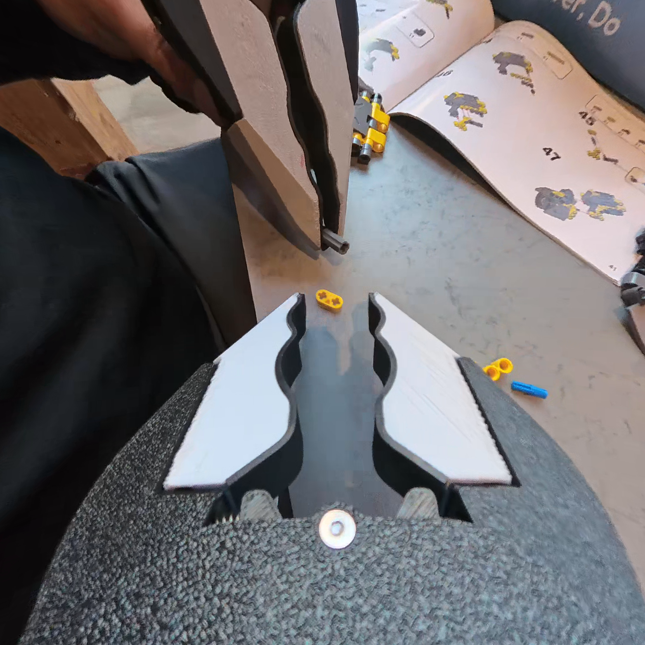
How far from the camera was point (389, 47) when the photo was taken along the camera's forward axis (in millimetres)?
217

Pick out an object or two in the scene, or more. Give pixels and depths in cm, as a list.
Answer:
- yellow link (329, 299): 16.9 cm

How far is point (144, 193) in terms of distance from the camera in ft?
0.942

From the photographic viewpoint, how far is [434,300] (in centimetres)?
17.3

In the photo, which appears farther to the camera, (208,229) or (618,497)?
(208,229)

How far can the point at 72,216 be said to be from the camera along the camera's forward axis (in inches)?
7.19

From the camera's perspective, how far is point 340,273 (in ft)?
0.588

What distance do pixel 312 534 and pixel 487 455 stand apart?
4.1cm

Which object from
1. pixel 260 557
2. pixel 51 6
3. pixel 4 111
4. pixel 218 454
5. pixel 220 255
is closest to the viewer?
pixel 260 557

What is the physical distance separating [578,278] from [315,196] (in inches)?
6.23

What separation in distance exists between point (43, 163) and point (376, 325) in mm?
234

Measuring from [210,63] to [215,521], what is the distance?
0.468 ft

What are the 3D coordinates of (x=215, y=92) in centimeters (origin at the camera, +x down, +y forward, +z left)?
(-8.6, 12.1, 3.9)

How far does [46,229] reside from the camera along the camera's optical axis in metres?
0.164

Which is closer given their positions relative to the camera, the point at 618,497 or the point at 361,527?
the point at 361,527

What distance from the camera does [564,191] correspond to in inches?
7.55

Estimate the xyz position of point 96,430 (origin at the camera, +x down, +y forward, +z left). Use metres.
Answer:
(0.050, 0.151, 0.104)

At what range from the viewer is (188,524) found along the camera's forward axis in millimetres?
56
